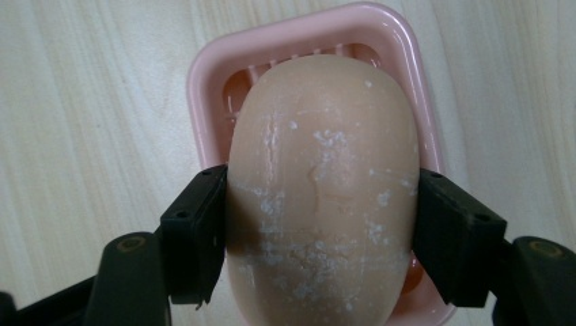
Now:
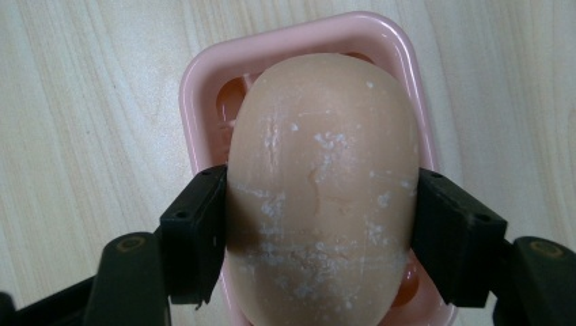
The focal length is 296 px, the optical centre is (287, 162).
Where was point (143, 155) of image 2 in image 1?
[151, 148]
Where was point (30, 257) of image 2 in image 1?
[45, 247]
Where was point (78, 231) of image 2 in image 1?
[89, 222]
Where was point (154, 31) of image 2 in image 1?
[161, 27]
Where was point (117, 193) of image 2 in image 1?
[127, 185]
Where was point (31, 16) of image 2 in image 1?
[44, 14]
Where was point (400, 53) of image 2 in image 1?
[402, 42]
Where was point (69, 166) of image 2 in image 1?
[81, 159]
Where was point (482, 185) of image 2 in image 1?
[487, 175]
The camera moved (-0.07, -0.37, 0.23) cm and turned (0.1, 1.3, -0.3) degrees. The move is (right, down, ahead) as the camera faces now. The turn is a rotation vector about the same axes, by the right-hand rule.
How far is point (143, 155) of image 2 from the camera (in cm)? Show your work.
In image 1: (151, 148)
Lens distortion: small
Corrected for the turn = (151, 148) rotated by (-0.1, -1.3, 0.3) degrees = (143, 148)
Parallax in y = 148 − 155 = -7 px, too small to triangulate
Depth by eye ≈ 14.0 cm
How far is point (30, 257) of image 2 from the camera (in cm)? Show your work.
In image 1: (45, 247)
Lens distortion: small
Corrected for the turn = (45, 247) rotated by (-0.1, -1.3, 0.3) degrees = (33, 248)
Parallax in y = 248 − 257 = -9 px, too small to triangulate
Depth by eye ≈ 14.6 cm
